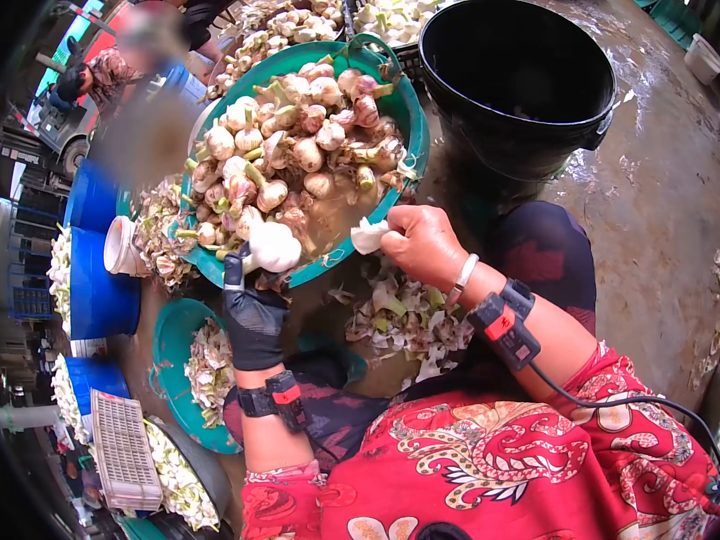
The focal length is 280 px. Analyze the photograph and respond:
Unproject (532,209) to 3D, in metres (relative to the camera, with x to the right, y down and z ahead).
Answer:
(0.200, -0.070, 0.272)

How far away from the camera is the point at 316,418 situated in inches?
15.53

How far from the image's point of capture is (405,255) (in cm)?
26.5

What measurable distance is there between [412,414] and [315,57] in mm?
650

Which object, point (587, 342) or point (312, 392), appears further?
point (312, 392)

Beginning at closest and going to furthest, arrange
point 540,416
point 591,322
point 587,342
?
point 540,416 < point 587,342 < point 591,322

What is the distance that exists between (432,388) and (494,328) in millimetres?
198

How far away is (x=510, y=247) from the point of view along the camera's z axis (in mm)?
281

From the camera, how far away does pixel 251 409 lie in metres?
0.278

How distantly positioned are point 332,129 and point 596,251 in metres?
0.764

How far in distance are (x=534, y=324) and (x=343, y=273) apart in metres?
0.611

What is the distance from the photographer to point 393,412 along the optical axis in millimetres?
324

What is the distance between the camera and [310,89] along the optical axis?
40.8 centimetres

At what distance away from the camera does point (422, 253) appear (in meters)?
0.257

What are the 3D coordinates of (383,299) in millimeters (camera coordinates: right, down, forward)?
(58, 74, 692)

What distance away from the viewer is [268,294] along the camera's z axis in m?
0.337

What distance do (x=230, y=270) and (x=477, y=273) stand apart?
0.265 meters

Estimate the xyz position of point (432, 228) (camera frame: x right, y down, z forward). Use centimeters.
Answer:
(6.9, -4.0, 25.7)

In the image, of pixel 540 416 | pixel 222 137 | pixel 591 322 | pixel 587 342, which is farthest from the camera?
pixel 222 137

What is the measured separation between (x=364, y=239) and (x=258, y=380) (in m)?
0.214

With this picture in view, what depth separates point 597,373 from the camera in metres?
0.170

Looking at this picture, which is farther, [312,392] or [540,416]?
[312,392]

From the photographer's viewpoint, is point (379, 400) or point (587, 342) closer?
point (587, 342)
